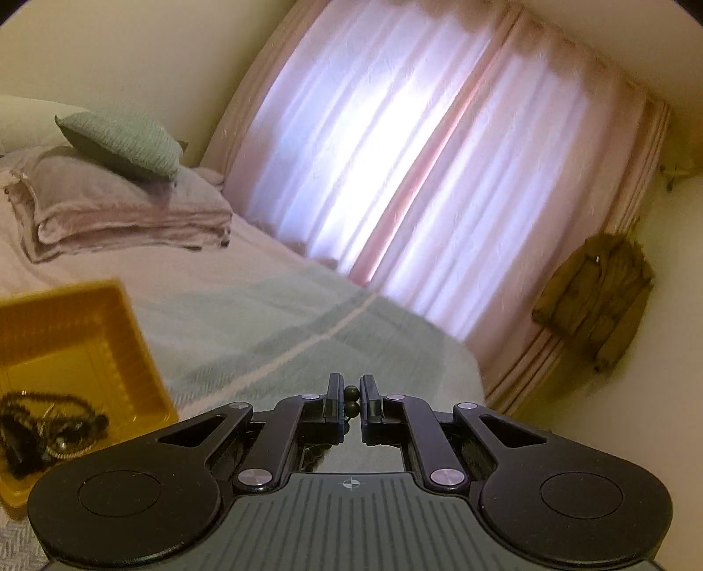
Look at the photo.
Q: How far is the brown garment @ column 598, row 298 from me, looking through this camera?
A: The depth is 1.402 meters.
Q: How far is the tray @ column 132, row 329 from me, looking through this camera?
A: The depth is 0.357 meters.
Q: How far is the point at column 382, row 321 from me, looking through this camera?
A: The depth is 1.119 meters.
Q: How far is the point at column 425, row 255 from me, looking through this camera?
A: The depth is 1.812 meters.
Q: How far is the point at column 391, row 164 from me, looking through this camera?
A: The depth is 1.812 meters.
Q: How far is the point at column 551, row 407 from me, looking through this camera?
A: The depth is 1.708 meters.
